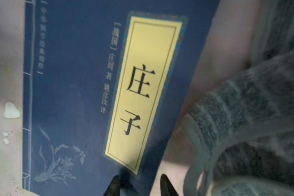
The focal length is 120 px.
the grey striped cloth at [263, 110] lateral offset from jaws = 7 cm to the right
